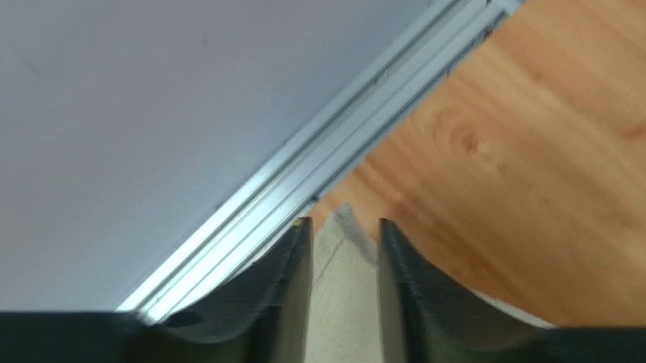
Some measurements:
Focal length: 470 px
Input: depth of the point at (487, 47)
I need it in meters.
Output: 0.265 m
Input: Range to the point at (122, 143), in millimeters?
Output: 209 mm
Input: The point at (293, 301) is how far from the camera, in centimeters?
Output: 9.7 cm
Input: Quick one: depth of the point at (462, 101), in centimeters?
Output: 26.2 cm
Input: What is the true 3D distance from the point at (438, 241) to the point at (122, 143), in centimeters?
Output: 16.3 cm
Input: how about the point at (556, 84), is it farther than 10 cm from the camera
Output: yes
